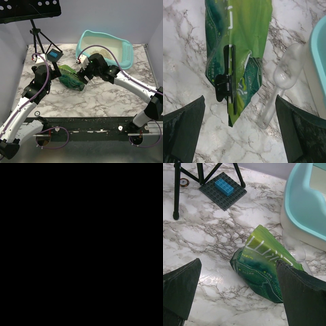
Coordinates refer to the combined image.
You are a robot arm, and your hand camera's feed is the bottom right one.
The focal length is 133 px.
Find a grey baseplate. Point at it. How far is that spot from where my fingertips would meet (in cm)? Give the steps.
Where the fingertips would meet: at (237, 262), depth ≈ 14.9 cm
Grey baseplate: at (225, 202), depth ≈ 47.8 cm
Forward = object depth - fingertip depth = 47.8 - 14.9 = 32.9 cm
Right of the fingertips ≈ -6.0 cm
Down from the fingertips ≈ -17.4 cm
Distance = sqrt(forward^2 + right^2 + down^2) = sqrt(32.9^2 + (-6.0)^2 + (-17.4)^2) = 37.7 cm
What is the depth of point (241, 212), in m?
0.488
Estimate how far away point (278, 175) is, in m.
0.588
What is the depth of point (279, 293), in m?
0.294
